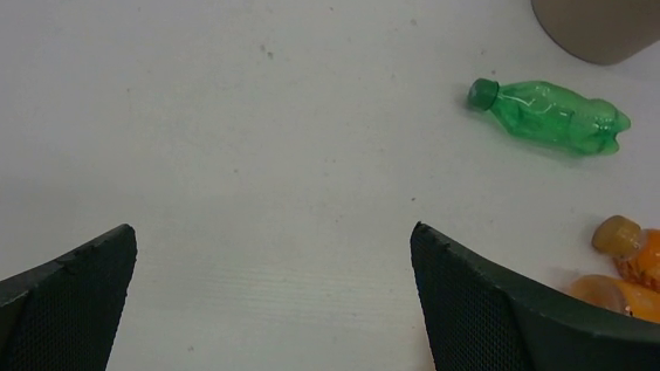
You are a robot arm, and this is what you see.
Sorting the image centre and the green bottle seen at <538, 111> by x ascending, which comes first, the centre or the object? the centre
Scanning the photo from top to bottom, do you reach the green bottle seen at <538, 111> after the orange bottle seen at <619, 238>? no
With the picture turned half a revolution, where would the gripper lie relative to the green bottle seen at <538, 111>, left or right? right
